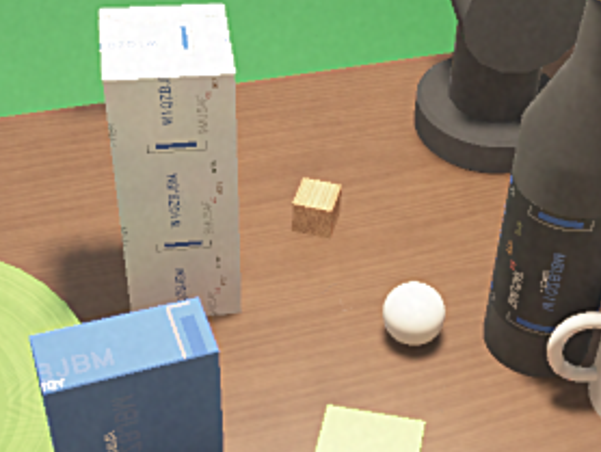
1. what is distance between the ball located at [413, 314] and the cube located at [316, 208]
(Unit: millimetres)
128mm or so.
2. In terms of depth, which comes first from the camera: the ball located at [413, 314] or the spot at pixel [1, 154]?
The ball located at [413, 314] is the nearer one.
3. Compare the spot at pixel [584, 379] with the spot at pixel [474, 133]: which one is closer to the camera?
the spot at pixel [584, 379]
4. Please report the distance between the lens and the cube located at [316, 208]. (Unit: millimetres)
Roughly 893mm from the viewpoint.
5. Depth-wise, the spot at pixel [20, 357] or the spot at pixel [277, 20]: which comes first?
It's the spot at pixel [20, 357].
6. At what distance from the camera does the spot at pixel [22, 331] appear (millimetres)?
About 827mm.
